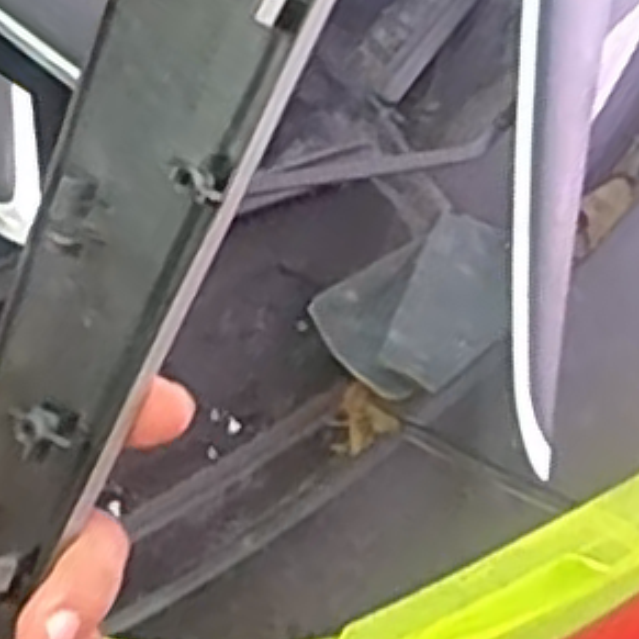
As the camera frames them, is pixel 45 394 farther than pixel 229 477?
No

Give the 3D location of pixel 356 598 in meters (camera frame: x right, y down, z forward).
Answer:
(0.016, 0.120, 0.575)

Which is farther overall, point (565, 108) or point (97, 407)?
point (565, 108)

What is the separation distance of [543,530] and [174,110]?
1.157 ft

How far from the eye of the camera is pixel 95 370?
0.345m

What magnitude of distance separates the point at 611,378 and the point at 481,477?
8.8 cm

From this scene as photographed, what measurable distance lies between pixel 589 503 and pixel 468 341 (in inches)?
4.27

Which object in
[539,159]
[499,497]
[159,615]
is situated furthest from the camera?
[539,159]

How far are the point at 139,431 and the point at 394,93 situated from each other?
0.429 m

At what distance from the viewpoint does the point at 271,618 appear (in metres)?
0.559

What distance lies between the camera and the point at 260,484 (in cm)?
63.6

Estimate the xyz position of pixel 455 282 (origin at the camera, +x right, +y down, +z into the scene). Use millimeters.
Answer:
(73, -20, 721)

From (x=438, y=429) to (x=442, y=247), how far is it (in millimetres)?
135

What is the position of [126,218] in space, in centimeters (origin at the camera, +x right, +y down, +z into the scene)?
(-5.0, -2.6, 33.6)

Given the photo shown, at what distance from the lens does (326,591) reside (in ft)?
1.877

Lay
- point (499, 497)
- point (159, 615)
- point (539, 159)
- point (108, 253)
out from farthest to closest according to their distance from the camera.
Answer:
1. point (539, 159)
2. point (499, 497)
3. point (159, 615)
4. point (108, 253)

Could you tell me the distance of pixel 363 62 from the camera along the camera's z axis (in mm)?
735

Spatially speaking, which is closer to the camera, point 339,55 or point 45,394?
point 45,394

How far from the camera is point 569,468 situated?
643 millimetres

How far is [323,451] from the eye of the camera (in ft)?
2.159

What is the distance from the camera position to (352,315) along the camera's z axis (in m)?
0.690

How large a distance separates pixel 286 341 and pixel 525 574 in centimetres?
16.4

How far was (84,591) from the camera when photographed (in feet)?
1.076
